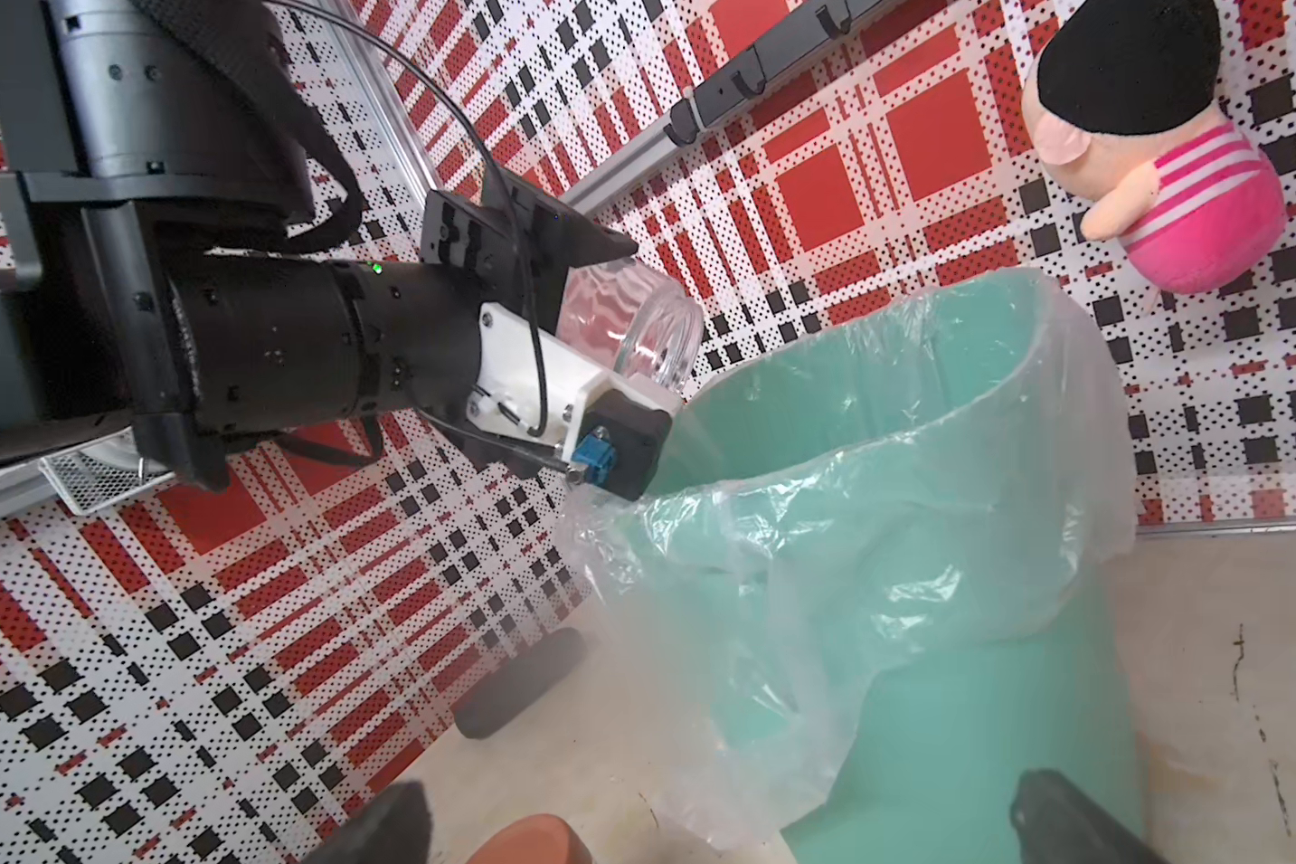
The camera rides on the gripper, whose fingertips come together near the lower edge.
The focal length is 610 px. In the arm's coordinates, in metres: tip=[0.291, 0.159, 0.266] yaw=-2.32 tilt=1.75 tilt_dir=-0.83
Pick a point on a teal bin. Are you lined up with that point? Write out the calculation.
Teal bin: at (864, 543)
Spot straight below the gripper: below the image
Offset right in the image ≈ 0.046 m
Offset up in the image ≈ 0.116 m
Image right, in the arm's axes = (cos(yaw), sin(yaw)) = (cos(-2.32), sin(-2.32)) = (-0.681, -0.732)
Image up, in the arm's axes = (-sin(yaw), cos(yaw)) = (0.732, -0.681)
Move = offset right × image right + offset up × image up = 0.046 × (-0.681, -0.732) + 0.116 × (0.732, -0.681) = (0.054, -0.113) m
Goal = tip + move = (0.291, 0.159) + (0.054, -0.113) = (0.345, 0.046) m
Length of the move = √(0.054² + (-0.113)²) = 0.125 m
Lined up (within 0.02 m)? 0.125 ≥ 0.02, so no
